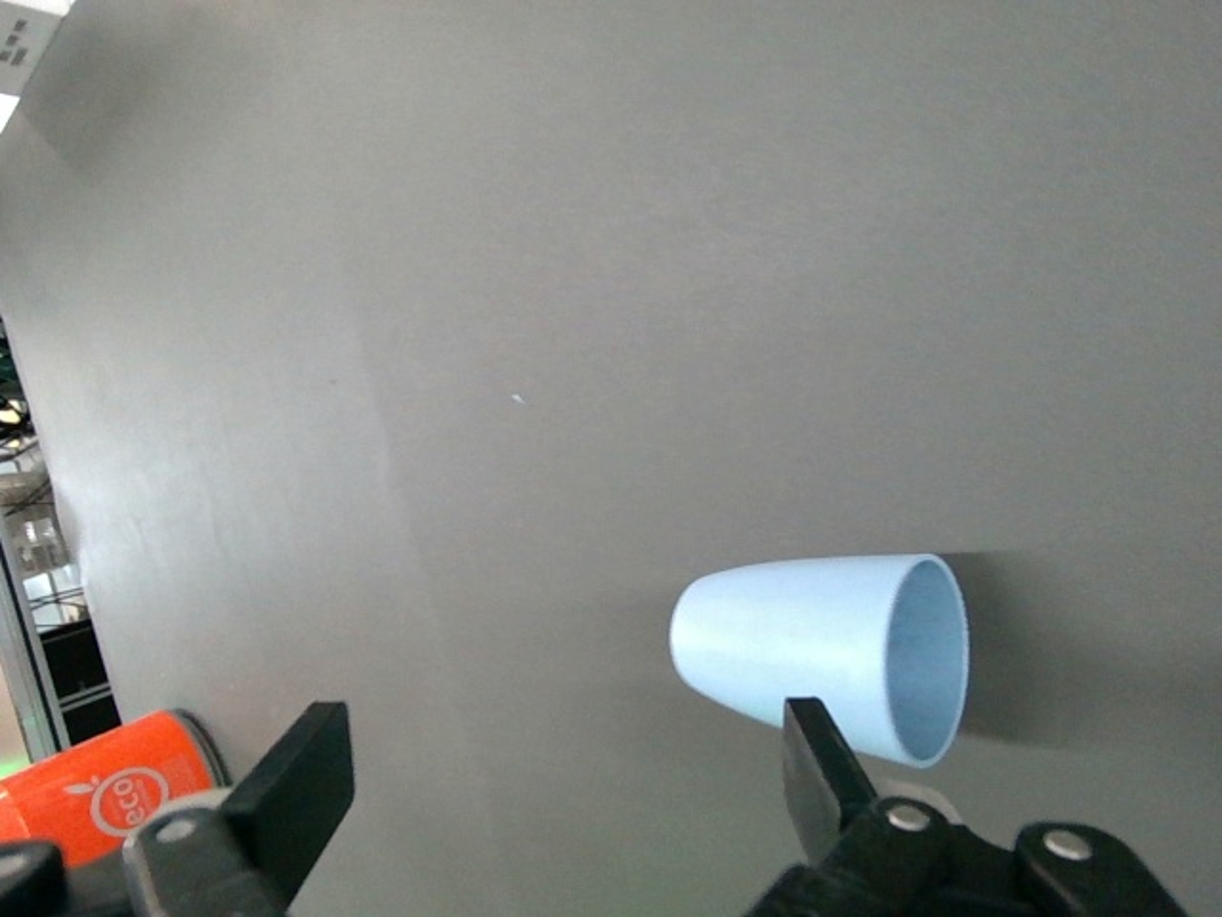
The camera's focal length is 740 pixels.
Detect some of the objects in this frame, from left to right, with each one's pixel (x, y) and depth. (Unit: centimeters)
orange can: [84, 799]; 72.4 cm
light blue plastic cup: [881, 640]; 25.2 cm

